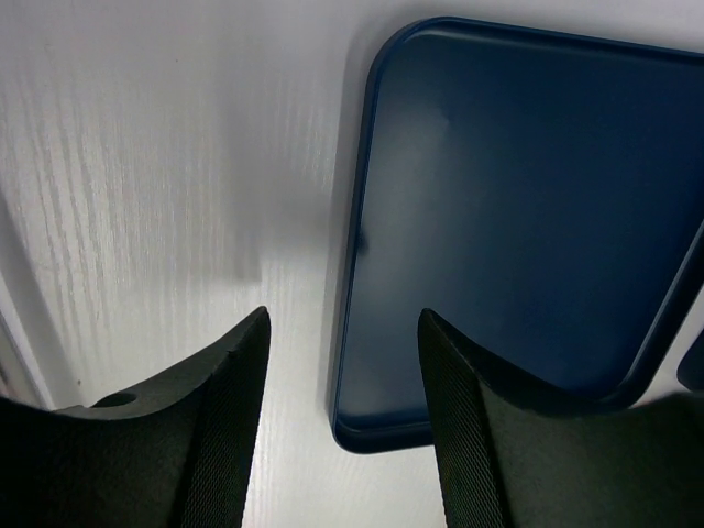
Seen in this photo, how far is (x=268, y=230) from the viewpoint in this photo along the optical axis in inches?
6.18

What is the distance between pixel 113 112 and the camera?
12.7cm

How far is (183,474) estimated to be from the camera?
70 mm

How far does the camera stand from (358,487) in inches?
9.37

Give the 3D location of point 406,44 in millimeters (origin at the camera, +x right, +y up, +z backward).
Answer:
(17, 73, -140)

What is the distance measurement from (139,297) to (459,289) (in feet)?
0.428

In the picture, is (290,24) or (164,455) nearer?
(164,455)

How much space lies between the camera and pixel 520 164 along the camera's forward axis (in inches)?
6.80

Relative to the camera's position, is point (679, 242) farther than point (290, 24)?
Yes

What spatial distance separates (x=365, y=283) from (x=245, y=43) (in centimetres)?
9.7

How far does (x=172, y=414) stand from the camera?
6.6 cm

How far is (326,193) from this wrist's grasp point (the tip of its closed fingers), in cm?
4.6

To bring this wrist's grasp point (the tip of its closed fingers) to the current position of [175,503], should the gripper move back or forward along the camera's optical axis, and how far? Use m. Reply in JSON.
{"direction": "back", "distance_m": 0.079}

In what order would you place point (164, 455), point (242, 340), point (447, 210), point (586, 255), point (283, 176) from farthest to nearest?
point (586, 255) > point (447, 210) > point (283, 176) > point (242, 340) > point (164, 455)

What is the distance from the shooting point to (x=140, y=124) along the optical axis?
13.0 cm

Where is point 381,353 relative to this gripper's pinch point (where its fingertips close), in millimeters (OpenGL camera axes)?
(16, -22, -49)

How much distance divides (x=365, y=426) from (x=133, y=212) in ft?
0.482

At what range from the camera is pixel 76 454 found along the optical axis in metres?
0.048

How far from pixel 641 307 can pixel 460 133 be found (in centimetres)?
15.6

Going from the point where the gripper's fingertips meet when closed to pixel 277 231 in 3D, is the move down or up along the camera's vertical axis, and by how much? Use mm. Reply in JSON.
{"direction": "up", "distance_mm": 31}

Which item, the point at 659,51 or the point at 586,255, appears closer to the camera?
the point at 659,51

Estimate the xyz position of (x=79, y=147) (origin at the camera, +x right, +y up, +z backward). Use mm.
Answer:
(-83, 36, -129)

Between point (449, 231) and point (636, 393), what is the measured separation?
18.2 centimetres

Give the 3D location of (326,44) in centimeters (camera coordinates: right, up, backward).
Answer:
(-0.8, 6.9, -13.4)

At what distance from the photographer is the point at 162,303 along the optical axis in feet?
0.520

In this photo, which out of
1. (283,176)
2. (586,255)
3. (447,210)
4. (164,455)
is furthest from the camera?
(586,255)

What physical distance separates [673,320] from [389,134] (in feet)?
0.677
